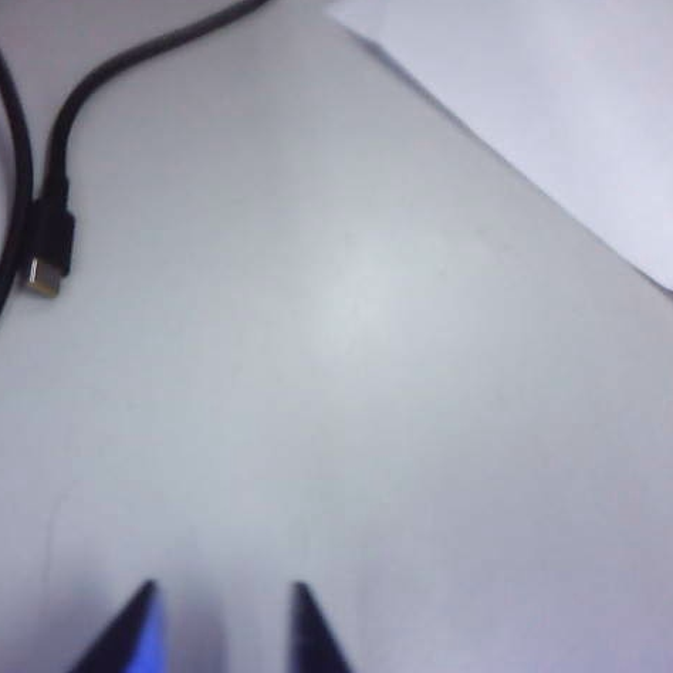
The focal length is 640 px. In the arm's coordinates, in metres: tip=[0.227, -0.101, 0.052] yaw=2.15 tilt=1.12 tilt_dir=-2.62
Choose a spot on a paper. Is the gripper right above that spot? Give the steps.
Paper: at (599, 91)
Spot straight below the gripper: (214, 635)
Error right in the picture ≈ 0.121 m
Error up in the picture ≈ 0.184 m
Picture right, in the arm's axes = (cos(yaw), sin(yaw)) = (cos(2.15), sin(2.15)) = (-0.547, 0.837)
Picture up, in the arm's axes = (-sin(yaw), cos(yaw)) = (-0.837, -0.547)
Move = error right · picture right + error up · picture up = 0.121 · (-0.547, 0.837) + 0.184 · (-0.837, -0.547) = (-0.220, 0.001) m
New position = tip + move = (0.227, -0.101) + (-0.220, 0.001) = (0.007, -0.100) m
Length of the move = √((-0.220)² + 0.001²) = 0.220 m
Lined up (within 0.02 m)? 0.220 ≥ 0.02, so no
